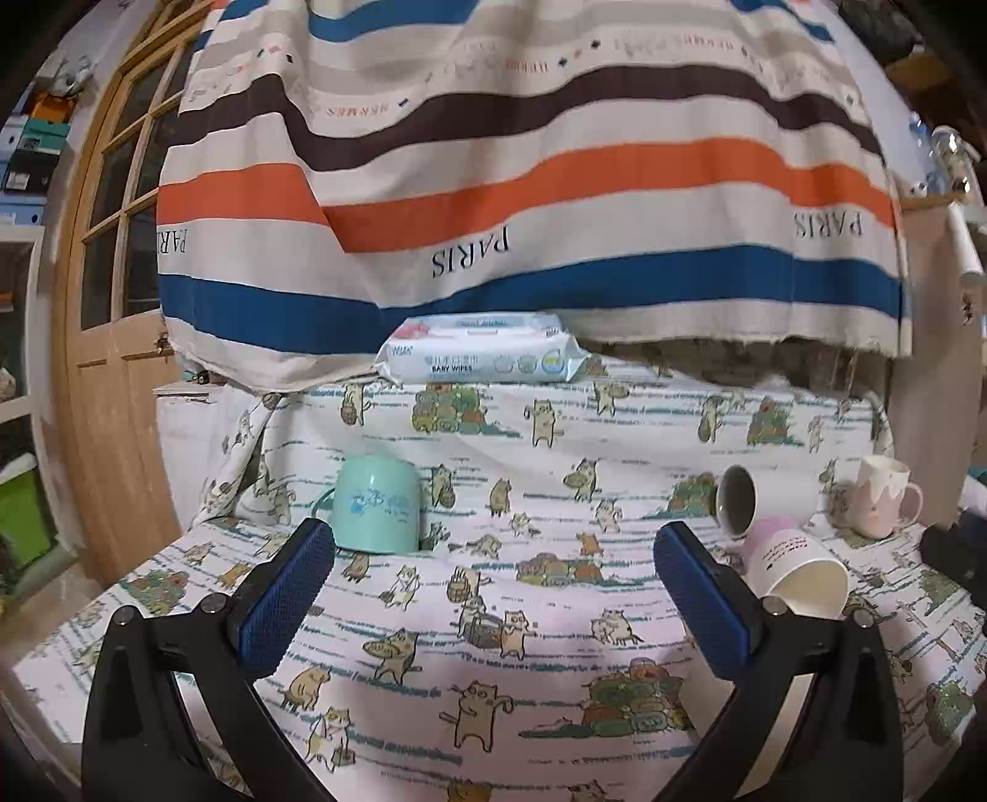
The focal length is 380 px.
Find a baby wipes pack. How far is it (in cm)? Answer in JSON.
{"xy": [516, 346], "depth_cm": 37.8}
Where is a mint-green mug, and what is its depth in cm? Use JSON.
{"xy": [371, 508], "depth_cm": 32.3}
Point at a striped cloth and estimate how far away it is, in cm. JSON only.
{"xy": [642, 171], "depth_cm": 35.8}
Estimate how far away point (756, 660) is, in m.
0.048
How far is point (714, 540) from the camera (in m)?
0.349
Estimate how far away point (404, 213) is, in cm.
38.8
